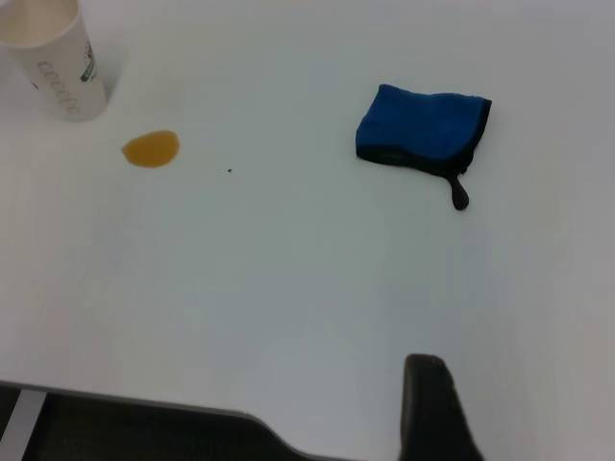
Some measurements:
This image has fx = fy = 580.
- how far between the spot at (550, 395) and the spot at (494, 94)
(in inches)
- 12.8in
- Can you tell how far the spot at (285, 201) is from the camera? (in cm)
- 57.7cm
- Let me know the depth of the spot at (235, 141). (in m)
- 0.623m
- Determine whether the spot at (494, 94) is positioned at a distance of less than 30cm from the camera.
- no
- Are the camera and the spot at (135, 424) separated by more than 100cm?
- no
